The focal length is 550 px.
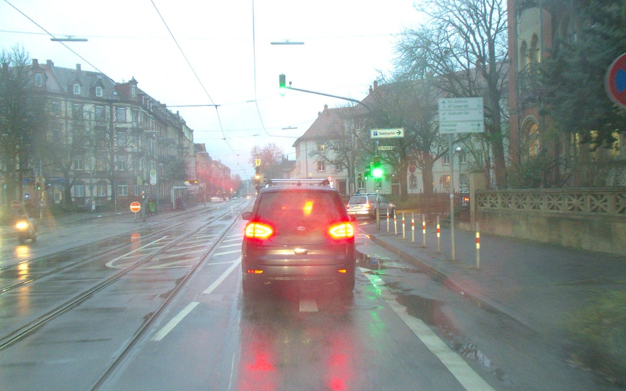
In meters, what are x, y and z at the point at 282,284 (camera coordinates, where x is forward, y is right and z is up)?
(7.93, -0.44, -1.21)

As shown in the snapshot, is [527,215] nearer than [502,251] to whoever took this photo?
No

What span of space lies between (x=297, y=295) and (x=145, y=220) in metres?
29.2

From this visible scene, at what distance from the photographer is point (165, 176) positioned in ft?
117

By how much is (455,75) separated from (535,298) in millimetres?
29245

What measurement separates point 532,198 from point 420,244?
3.35m

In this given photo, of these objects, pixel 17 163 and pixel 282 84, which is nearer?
pixel 282 84

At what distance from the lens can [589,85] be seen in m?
5.77

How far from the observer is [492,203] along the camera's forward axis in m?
18.1

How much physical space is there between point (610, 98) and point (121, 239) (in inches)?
1099

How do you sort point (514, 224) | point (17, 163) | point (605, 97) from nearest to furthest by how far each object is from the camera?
point (514, 224)
point (605, 97)
point (17, 163)

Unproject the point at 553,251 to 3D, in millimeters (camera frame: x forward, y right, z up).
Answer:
(12447, 5451, -1223)

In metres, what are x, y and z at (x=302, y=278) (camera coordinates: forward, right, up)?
(8.08, -0.16, -1.15)

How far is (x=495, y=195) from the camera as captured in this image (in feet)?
58.4

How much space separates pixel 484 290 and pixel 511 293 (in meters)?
0.53

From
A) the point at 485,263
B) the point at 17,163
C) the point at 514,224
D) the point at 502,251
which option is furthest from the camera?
the point at 17,163

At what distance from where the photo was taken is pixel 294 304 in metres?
7.99

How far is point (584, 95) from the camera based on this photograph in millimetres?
5781

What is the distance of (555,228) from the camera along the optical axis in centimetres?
1411

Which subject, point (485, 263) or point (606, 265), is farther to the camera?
point (485, 263)

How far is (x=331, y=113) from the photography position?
24292 millimetres

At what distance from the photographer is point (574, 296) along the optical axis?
8.02 meters

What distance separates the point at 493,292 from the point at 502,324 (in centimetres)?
223
